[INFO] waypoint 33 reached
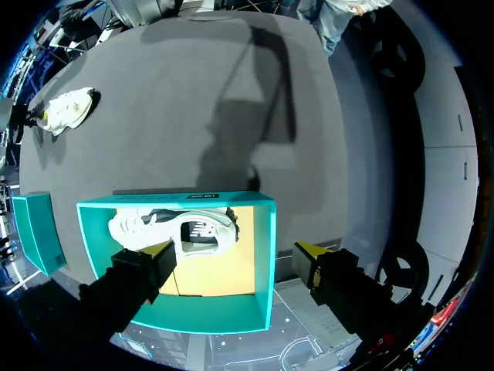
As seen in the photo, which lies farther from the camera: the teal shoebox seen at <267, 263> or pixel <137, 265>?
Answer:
the teal shoebox seen at <267, 263>
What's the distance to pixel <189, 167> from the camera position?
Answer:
34.8 cm
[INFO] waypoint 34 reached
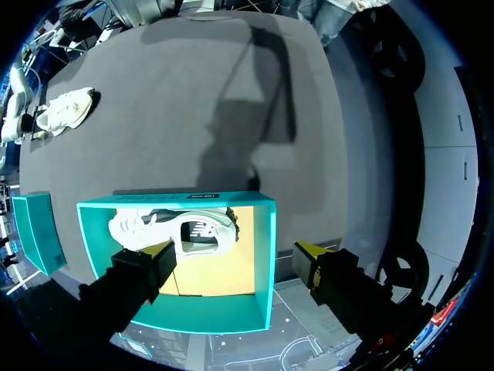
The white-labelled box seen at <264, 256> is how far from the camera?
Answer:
27.8 cm
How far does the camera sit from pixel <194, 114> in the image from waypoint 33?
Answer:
34.0 cm
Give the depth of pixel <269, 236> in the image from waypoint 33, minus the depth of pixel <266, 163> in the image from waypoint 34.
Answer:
-11.8 cm
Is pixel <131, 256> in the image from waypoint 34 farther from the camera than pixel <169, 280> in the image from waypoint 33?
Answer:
no
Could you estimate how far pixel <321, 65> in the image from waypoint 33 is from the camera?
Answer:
36.5 cm
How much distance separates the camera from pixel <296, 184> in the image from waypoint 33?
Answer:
37.8 cm
